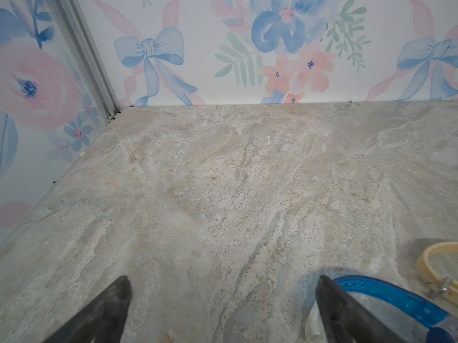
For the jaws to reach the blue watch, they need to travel 146 millimeters to the right, 54 millimeters down and 7 millimeters forward.
